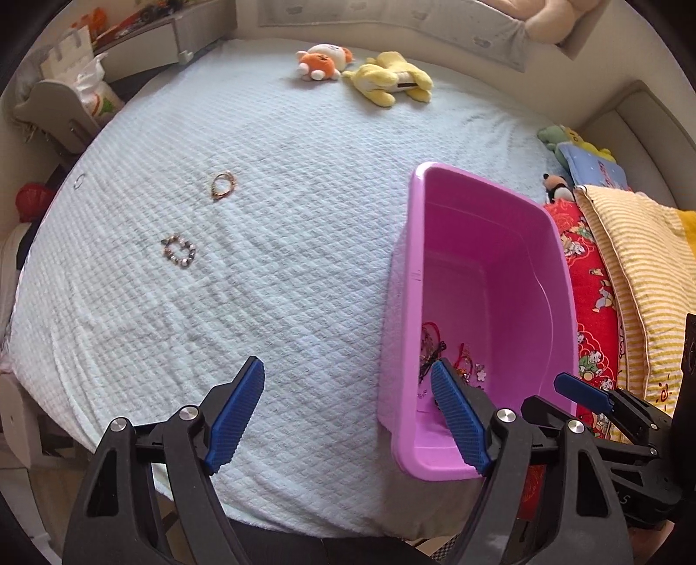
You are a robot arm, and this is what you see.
deeper of the spot at (459, 77) and the spot at (410, 64) - the spot at (459, 77)
spatial distance the spot at (410, 64) to the spot at (243, 503) - 114 cm
the spot at (260, 113) → the spot at (459, 77) length - 85 cm
nearer the camera, the spot at (279, 425) or the spot at (245, 223) - the spot at (279, 425)
the spot at (243, 503) camera distance - 28 cm
true distance the spot at (454, 241) to the spot at (245, 223) - 36 cm
more distant: the spot at (260, 113) or the spot at (454, 241) - the spot at (260, 113)
